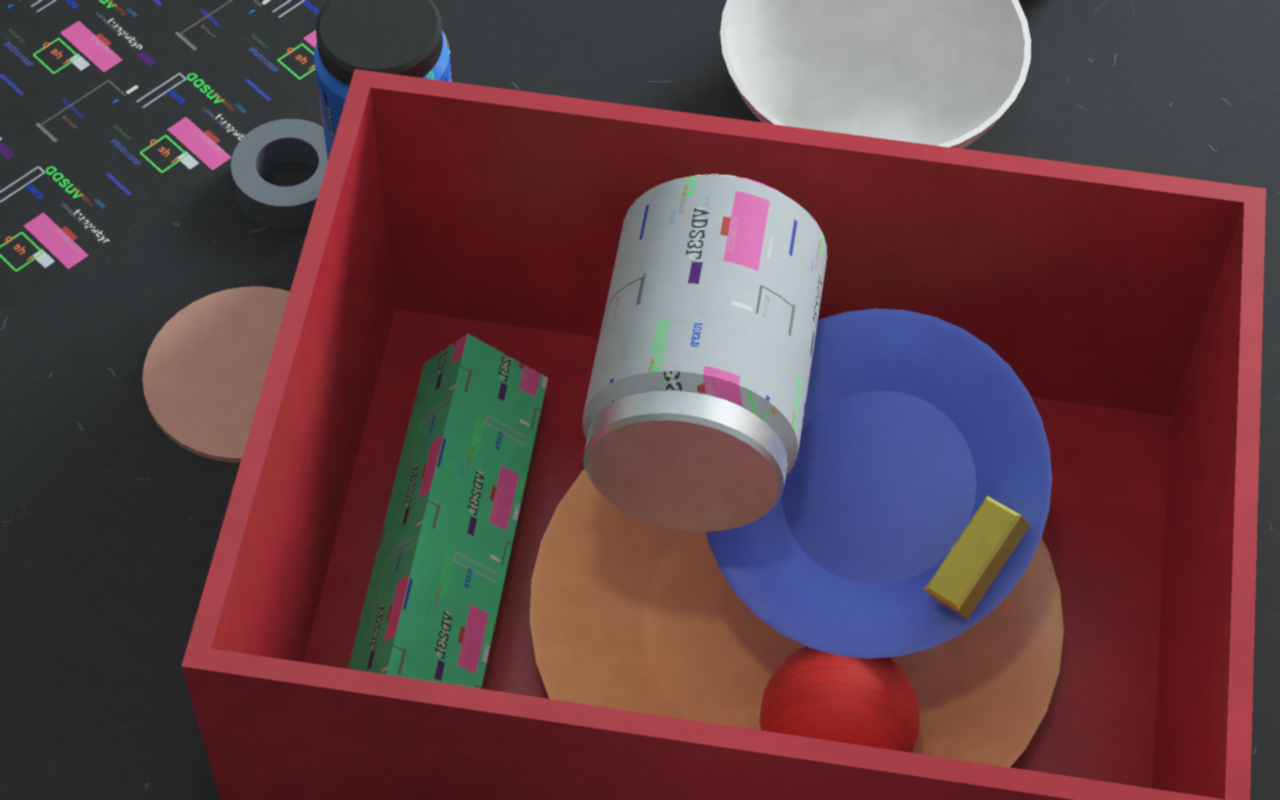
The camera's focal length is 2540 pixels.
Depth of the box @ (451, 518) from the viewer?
1.13 metres
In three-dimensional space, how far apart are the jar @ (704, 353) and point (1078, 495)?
0.27 metres
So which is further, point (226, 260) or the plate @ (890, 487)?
Point (226, 260)
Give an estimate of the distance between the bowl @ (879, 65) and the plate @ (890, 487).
0.33 metres
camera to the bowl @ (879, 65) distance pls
1.35 metres
